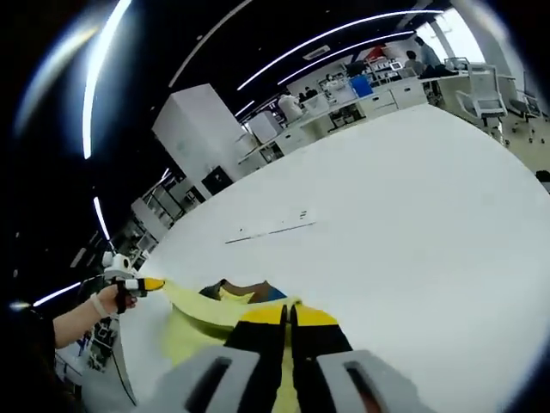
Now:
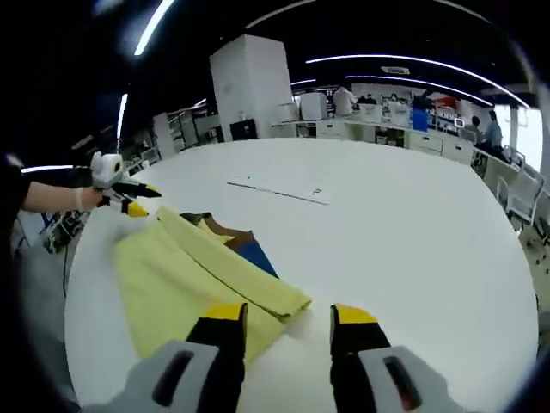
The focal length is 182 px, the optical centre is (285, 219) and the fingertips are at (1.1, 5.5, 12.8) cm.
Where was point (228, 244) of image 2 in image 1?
[252, 301]
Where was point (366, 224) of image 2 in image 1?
[359, 222]
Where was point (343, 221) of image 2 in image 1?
[338, 231]
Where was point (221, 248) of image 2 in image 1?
[247, 307]
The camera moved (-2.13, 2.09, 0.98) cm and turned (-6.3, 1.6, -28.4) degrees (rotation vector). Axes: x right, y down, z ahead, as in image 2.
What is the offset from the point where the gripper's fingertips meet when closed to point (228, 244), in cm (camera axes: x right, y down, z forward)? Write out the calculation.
Match in image 1: (252, 301)
Lens distortion: too large to triangulate
Estimated depth ≈ 23.4 cm
Right of the camera ≈ -7.7 cm
Down from the camera ≈ 3.5 cm
From the fingertips = (right, down, depth) − fingertips = (-7.7, 3.5, 23.4) − (1.1, 5.5, 12.8) = (-8.8, -2.0, 10.6) cm
Is that point where the fingertips would close? no
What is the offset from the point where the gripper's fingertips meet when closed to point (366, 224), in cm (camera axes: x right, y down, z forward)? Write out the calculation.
Match in image 1: (359, 222)
Lens distortion: too large to triangulate
Estimated depth ≈ 24.5 cm
Right of the camera ≈ 11.7 cm
Down from the camera ≈ 0.7 cm
From the fingertips = (right, down, depth) − fingertips = (11.7, 0.7, 24.5) − (1.1, 5.5, 12.8) = (10.6, -4.8, 11.7) cm
Is that point where the fingertips would close? no
